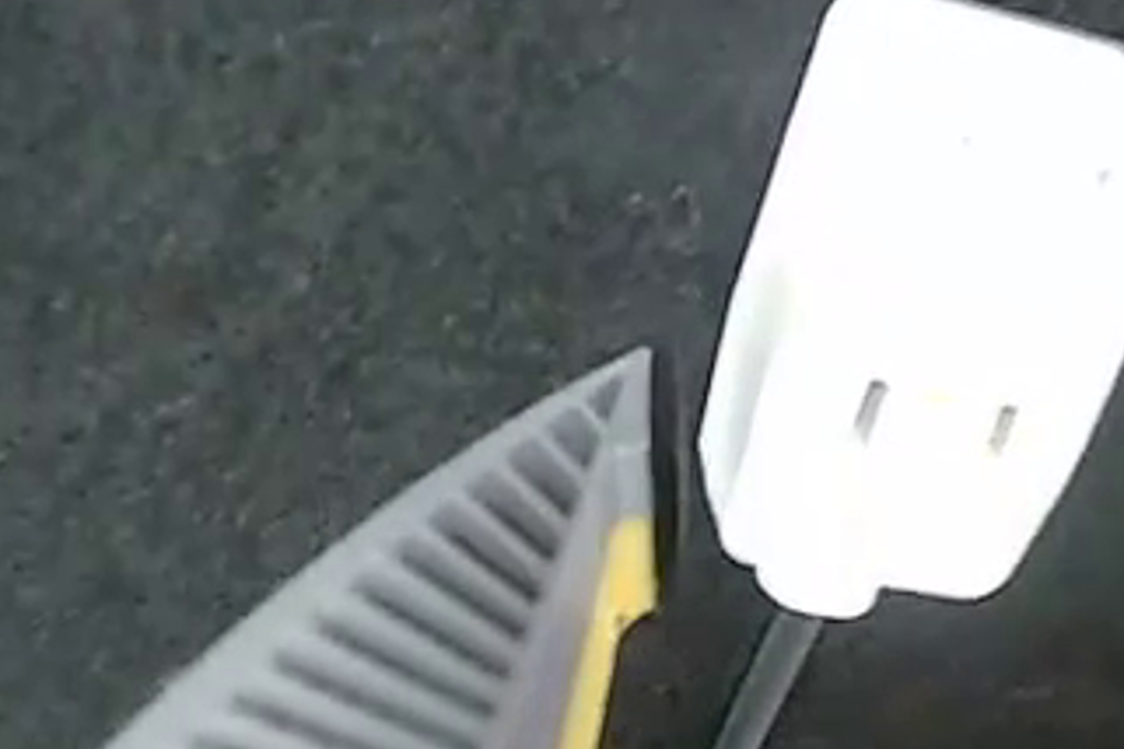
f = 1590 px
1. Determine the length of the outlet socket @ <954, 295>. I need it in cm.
~5.5 centimetres
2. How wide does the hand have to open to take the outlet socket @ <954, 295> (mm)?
~34 millimetres
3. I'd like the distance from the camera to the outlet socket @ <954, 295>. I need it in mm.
~126 millimetres
